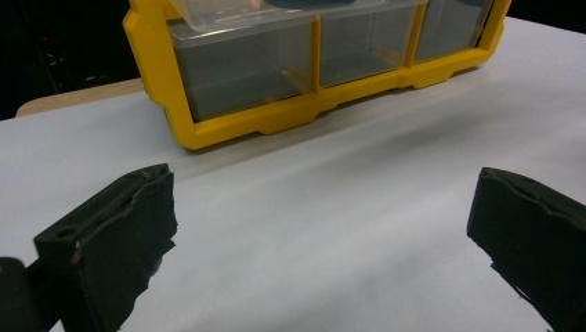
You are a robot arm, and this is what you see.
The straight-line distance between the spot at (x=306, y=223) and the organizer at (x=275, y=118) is 111 mm.
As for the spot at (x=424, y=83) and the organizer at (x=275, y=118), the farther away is the spot at (x=424, y=83).
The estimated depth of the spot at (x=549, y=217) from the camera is 60 mm.
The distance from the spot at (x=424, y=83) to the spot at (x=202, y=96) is 253 mm.
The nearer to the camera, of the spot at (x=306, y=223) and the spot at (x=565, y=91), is the spot at (x=306, y=223).
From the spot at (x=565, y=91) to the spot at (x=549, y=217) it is 387 mm.
